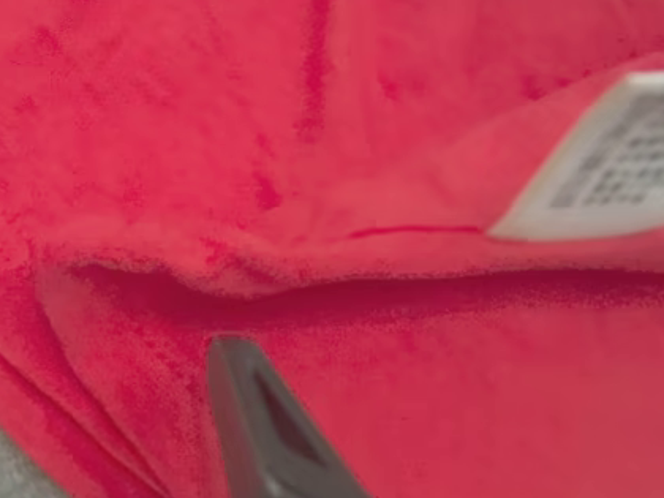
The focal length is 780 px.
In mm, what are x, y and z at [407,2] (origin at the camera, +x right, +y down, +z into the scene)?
(13, -45, 156)

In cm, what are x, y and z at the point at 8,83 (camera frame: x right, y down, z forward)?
(-5.2, -2.8, 12.2)

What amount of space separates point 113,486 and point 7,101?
0.07m

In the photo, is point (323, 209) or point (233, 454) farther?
point (323, 209)

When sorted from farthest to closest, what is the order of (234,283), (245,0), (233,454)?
(245,0)
(234,283)
(233,454)

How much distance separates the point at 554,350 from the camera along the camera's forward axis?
0.470 ft

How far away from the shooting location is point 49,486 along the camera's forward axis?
0.11 m

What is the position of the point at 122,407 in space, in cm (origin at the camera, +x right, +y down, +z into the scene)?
(-3.0, 2.3, 11.1)

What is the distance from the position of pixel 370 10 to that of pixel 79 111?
58 mm

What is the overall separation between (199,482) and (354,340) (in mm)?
36

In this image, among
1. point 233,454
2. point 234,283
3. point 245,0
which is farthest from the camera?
point 245,0

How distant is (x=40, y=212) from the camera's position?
11.8 cm

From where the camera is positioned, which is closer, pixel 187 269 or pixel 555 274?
pixel 187 269

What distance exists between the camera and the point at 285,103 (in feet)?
0.47

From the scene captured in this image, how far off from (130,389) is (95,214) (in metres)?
0.03

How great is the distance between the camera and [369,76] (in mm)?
149

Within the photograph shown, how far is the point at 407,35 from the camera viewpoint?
155mm

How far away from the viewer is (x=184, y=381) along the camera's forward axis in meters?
0.12

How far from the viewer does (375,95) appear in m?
0.15

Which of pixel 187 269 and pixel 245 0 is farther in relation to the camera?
pixel 245 0

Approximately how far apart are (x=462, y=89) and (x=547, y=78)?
15 millimetres

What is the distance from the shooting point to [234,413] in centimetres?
9.2
